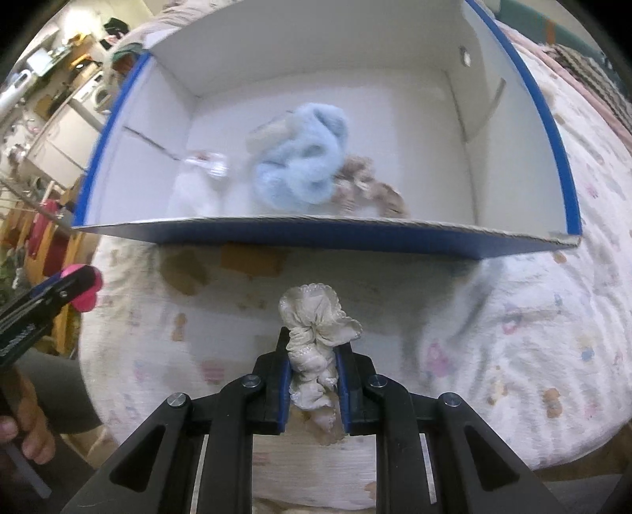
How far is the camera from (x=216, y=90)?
0.790 ft

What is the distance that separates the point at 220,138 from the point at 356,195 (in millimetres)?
177

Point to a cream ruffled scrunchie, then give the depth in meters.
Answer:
(316, 328), 0.106 meters

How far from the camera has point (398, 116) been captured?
0.185 meters

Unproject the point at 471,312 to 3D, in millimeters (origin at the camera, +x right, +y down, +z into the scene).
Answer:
(116, 28, 151)

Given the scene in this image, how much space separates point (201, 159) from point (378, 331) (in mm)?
199

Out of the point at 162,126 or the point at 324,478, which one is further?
the point at 162,126

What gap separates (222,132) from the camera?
23.2 centimetres

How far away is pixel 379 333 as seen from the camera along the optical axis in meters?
0.163

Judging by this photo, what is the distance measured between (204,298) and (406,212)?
185 mm

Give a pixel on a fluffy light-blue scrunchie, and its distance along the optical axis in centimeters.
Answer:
(304, 166), 14.3 centimeters

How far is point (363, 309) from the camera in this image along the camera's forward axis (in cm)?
17.1

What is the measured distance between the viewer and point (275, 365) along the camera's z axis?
0.290 ft

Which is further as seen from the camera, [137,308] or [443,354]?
[137,308]

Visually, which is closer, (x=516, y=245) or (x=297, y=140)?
(x=516, y=245)

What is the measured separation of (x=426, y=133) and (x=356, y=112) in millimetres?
71

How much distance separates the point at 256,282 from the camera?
19.4 centimetres

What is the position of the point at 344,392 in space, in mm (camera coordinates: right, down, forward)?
(10, 40, 75)

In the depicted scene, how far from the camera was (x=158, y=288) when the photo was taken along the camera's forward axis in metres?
0.214
